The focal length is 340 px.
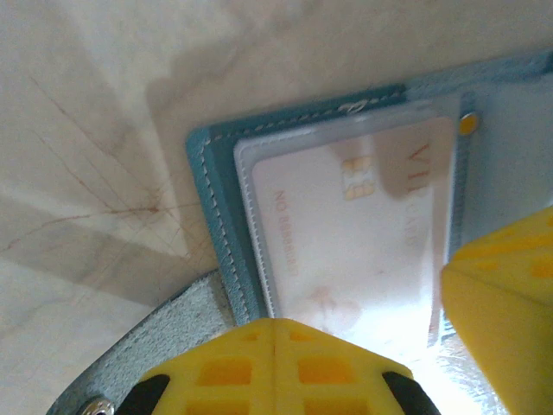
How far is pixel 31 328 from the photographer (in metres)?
0.093

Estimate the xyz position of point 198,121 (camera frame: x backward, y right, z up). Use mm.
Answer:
(-82, -18, 21)

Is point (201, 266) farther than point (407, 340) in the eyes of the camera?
No

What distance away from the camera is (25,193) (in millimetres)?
79

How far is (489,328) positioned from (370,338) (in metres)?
0.059

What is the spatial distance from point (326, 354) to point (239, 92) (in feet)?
0.205

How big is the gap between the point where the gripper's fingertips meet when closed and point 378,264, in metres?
0.041

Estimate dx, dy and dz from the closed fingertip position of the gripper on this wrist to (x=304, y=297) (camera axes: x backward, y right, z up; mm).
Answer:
(-15, 10, 7)

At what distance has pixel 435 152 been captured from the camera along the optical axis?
0.317 ft

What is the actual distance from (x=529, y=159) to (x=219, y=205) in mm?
90

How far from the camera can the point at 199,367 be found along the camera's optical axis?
67mm

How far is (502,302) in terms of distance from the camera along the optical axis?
65 mm

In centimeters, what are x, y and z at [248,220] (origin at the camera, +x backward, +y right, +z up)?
(-9.3, -0.6, -0.3)

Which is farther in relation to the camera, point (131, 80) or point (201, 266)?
point (201, 266)

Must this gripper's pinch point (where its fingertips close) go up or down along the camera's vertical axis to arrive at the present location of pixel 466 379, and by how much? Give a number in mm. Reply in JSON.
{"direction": "down", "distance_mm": 42}

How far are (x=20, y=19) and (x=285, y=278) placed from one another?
87mm

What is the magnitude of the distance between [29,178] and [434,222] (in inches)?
4.40

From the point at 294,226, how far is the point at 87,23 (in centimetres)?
6.7

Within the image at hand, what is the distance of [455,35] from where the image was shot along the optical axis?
0.089 m

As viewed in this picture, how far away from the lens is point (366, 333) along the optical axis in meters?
0.122

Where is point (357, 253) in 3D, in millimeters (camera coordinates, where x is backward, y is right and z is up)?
(-104, 26, -14)

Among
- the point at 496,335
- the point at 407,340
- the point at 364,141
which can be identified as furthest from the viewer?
the point at 407,340

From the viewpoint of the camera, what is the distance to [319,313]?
11.2 centimetres

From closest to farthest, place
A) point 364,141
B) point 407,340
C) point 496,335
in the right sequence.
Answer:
1. point 496,335
2. point 364,141
3. point 407,340

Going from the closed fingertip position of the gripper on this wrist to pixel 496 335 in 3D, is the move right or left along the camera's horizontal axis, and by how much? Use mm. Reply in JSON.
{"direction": "right", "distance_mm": 45}

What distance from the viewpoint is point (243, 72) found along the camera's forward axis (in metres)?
0.080

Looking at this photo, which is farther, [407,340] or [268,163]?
[407,340]
